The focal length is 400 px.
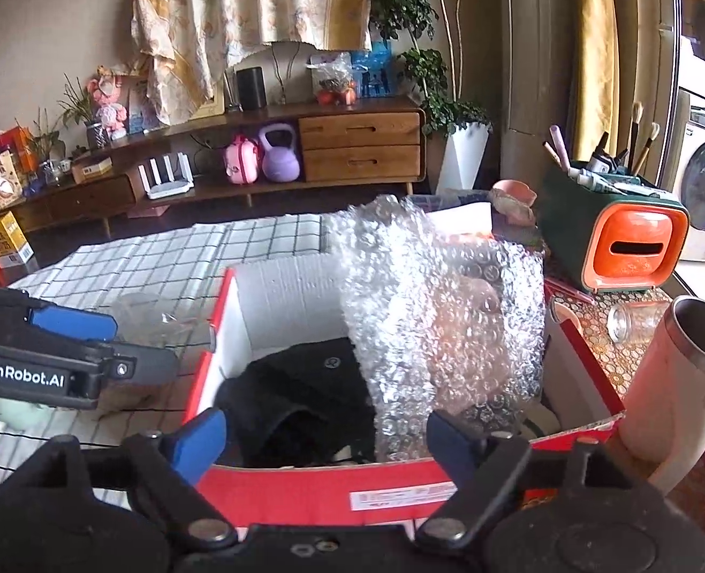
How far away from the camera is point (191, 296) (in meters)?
0.504

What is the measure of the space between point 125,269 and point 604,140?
29.18 inches

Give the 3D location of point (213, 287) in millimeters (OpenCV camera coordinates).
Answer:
(-187, 0, 517)

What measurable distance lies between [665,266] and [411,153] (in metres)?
1.323

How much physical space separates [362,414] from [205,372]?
117mm

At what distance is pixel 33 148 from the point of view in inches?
67.66

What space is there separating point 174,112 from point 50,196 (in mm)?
811

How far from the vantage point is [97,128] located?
5.219 feet

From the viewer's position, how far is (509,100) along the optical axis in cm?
150.6

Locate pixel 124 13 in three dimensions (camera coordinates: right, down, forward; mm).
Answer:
(-1105, -1425, 1415)

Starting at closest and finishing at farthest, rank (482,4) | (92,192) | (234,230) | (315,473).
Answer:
(315,473) < (234,230) < (482,4) < (92,192)

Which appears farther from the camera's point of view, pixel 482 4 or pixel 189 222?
pixel 189 222

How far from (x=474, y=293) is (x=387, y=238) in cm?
6.8

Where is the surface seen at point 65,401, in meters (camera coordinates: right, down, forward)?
(-0.101, 0.039, 0.110)

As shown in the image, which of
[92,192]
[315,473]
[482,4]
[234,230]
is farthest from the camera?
[92,192]

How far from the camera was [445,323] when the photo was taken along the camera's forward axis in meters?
0.250

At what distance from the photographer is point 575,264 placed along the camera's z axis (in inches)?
17.35

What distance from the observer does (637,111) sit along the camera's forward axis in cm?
36.7

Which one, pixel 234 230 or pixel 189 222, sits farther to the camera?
pixel 189 222

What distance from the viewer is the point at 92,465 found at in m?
0.070

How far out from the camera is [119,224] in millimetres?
1895

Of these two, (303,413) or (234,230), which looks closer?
(303,413)

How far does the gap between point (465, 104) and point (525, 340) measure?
1567mm
